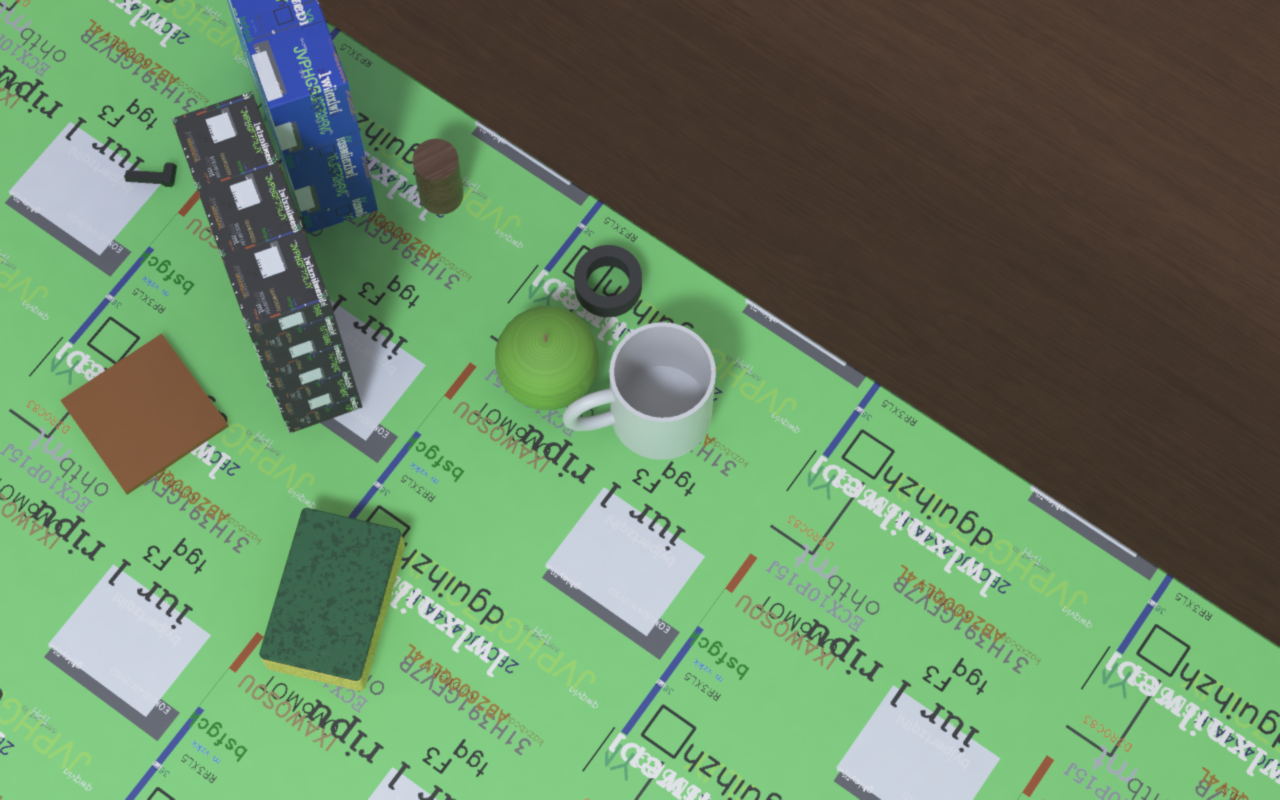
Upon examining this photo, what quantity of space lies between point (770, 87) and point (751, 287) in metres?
0.250

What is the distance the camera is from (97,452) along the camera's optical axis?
5.770 ft

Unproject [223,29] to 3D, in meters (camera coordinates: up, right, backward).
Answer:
(0.285, -0.320, -1.882)

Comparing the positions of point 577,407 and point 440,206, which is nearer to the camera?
point 577,407

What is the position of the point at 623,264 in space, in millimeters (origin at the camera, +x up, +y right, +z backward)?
(100, -12, -1802)

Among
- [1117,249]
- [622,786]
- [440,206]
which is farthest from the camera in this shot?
[1117,249]

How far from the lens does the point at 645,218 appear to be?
2.753 meters

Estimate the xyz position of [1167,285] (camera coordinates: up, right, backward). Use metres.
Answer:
(0.128, 0.588, -2.729)

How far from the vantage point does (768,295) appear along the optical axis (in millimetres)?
2722

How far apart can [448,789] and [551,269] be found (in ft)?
1.291

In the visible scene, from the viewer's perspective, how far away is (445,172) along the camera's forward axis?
1.775 m

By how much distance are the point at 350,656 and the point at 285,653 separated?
0.045 meters

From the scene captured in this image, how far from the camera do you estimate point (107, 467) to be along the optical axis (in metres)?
1.760

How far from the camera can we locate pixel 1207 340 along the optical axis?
270.7cm

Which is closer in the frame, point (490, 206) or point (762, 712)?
point (762, 712)

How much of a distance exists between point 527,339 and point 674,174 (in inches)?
42.33

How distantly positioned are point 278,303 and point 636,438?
0.293m

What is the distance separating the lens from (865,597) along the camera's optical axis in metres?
1.732

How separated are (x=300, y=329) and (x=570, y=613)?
0.289 metres

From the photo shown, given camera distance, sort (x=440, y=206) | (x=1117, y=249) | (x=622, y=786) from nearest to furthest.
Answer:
(x=622, y=786), (x=440, y=206), (x=1117, y=249)

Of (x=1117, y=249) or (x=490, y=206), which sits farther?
(x=1117, y=249)

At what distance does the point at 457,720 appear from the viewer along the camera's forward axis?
1.701 m

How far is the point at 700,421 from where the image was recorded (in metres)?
1.723
